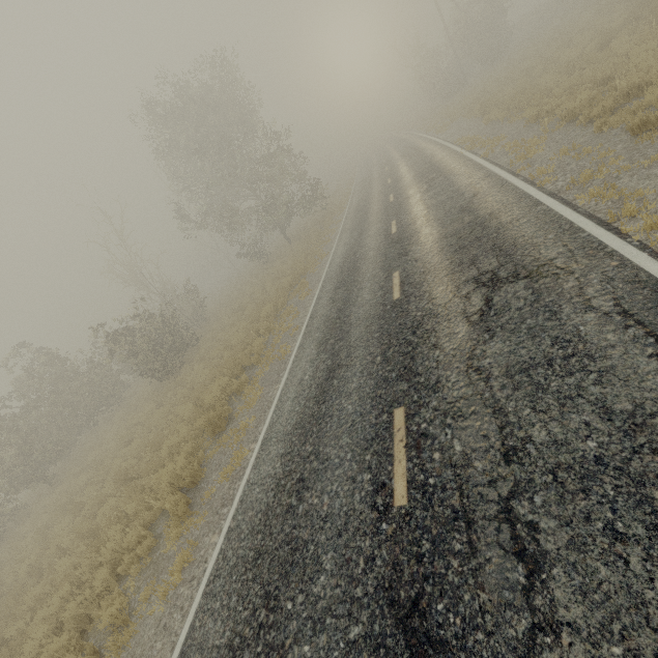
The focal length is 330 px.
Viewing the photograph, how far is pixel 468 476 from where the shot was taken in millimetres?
3617

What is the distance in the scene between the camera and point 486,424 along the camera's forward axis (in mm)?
3949

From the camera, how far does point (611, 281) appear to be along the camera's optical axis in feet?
14.5

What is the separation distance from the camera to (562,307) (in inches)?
181

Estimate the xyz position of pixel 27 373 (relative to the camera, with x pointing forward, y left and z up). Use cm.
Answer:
(1948, 1776, -262)

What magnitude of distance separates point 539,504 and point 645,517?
2.33 feet

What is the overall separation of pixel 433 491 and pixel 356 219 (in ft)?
55.7

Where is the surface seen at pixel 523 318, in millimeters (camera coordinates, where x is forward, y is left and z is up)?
(4865, -2853, 152)

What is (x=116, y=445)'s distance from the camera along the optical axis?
1554cm

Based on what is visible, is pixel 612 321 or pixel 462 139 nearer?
pixel 612 321

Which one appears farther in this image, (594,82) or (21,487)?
(21,487)

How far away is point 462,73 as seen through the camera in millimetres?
33799

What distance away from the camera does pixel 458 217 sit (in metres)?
9.31

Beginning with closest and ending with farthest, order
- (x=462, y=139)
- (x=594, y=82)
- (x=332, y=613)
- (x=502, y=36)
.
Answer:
1. (x=332, y=613)
2. (x=594, y=82)
3. (x=462, y=139)
4. (x=502, y=36)

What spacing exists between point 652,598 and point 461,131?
22388 mm

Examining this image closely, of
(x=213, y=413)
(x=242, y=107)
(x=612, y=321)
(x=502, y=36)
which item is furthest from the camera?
(x=502, y=36)

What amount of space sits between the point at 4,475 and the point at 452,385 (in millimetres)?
23148

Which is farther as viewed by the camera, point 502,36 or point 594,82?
point 502,36

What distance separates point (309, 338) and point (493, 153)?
971 cm

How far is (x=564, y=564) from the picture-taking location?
2616mm

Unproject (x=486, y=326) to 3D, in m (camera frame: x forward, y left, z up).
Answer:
(5.22, -2.47, 0.03)

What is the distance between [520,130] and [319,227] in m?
17.5

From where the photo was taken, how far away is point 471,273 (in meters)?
6.67
